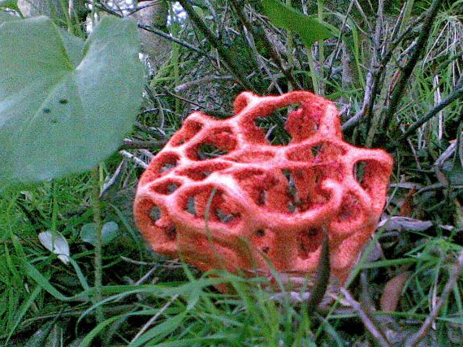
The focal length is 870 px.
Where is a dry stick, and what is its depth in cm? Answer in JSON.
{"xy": [426, 324], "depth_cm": 30.2}
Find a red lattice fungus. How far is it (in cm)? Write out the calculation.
Pixel: (263, 188)
Edge pixels: (136, 198), (387, 179)
Apparent span = sqrt((387 - 136)**2 + (198 - 179)**2) = 252 px
Real span ~ 10.3 cm
Distance = focal length * real span / apparent span = 870 * 10.3 / 252 = 35.6 cm
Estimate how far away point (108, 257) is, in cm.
41.0
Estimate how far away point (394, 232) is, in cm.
39.6
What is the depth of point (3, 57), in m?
0.344
